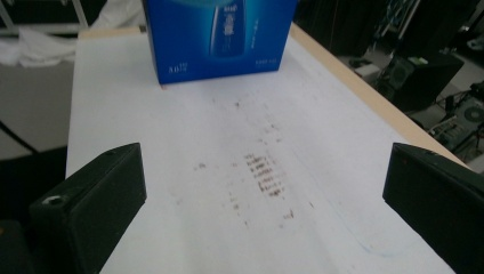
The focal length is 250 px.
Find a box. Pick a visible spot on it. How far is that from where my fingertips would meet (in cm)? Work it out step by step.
Where the fingertips would meet: pixel (261, 151), depth ≈ 11.2 cm
Box: pixel (217, 38), depth ≈ 42.3 cm
Forward = object depth − fingertip depth = 42.3 − 11.2 = 31.1 cm
Right of the fingertips ≈ -5.0 cm
Down from the fingertips ≈ -17.5 cm
Distance = √(forward² + right² + down²) = √(31.1² + (-5.0)² + (-17.5)²) = 36.0 cm
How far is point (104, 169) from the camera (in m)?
0.07
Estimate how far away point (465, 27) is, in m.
2.08
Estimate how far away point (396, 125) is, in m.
0.45
